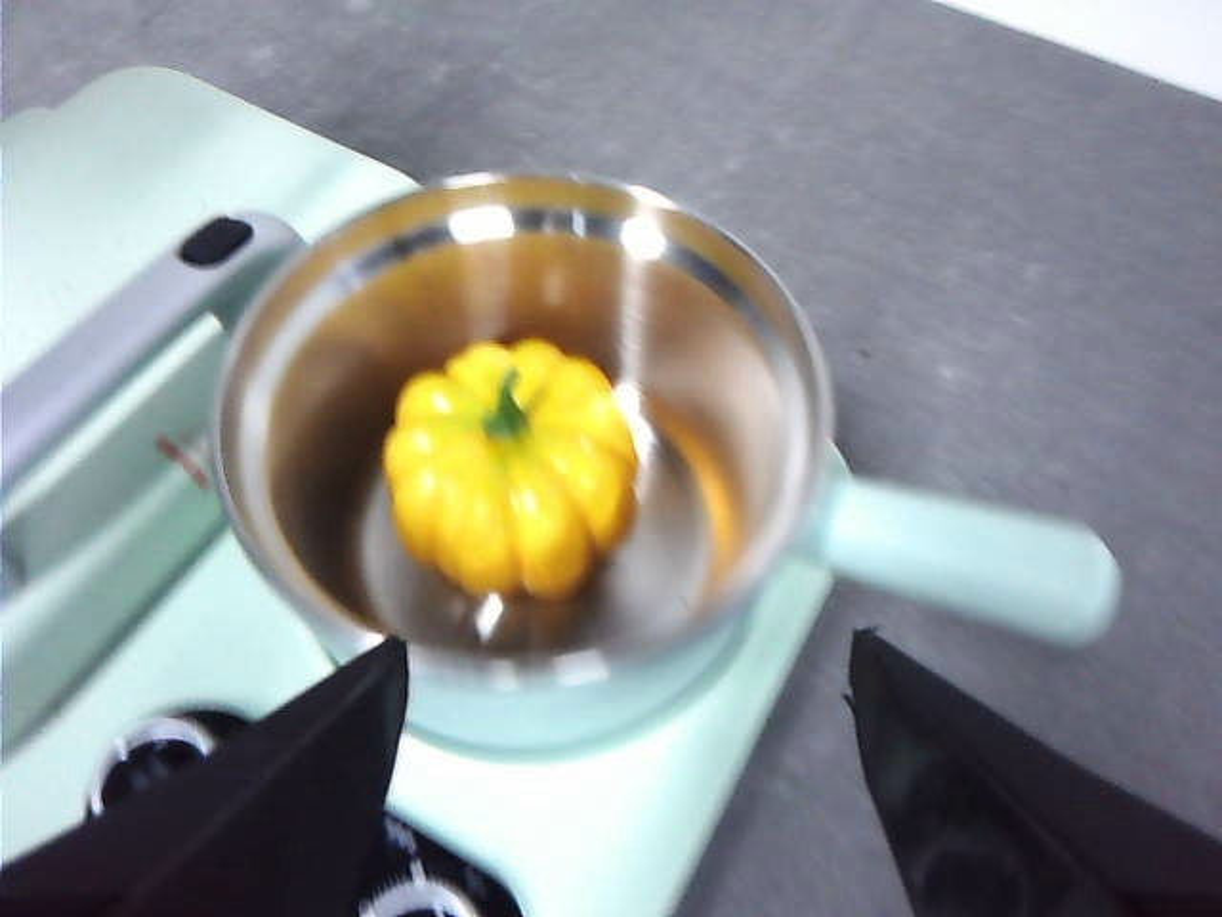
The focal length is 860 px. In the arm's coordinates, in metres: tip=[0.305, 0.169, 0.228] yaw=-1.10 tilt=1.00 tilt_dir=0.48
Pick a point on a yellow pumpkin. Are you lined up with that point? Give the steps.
Yellow pumpkin: pixel (510, 463)
Spot straight below the gripper: (629, 867)
Error right in the picture ≈ -0.035 m
Error up in the picture ≈ 0.096 m
Picture right, in the arm's axes = (cos(yaw), sin(yaw)) = (cos(-1.10), sin(-1.10)) = (0.454, -0.891)
Picture up, in the arm's axes = (-sin(yaw), cos(yaw)) = (0.891, 0.454)
Move = error right × picture right + error up × picture up = -0.035 × (0.454, -0.891) + 0.096 × (0.891, 0.454) = (0.070, 0.075) m
New position = tip + move = (0.305, 0.169) + (0.070, 0.075) = (0.375, 0.244) m
Length of the move = √(0.070² + 0.075²) = 0.103 m
Lined up (within 0.02 m)? 0.103 ≥ 0.02, so no
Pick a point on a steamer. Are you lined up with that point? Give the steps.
Steamer: pixel (554, 696)
Spot straight below the gripper: (629, 867)
Error right in the picture ≈ -0.017 m
Error up in the picture ≈ 0.020 m
Picture right, in the arm's axes = (cos(yaw), sin(yaw)) = (cos(-1.10), sin(-1.10)) = (0.454, -0.891)
Picture up, in the arm's axes = (-sin(yaw), cos(yaw)) = (0.891, 0.454)
Move = error right × picture right + error up × picture up = -0.017 × (0.454, -0.891) + 0.020 × (0.891, 0.454) = (0.010, 0.024) m
New position = tip + move = (0.305, 0.169) + (0.010, 0.024) = (0.315, 0.193) m
Length of the move = √(0.010² + 0.024²) = 0.026 m
Lined up (within 0.02 m)? 0.026 ≥ 0.02, so no
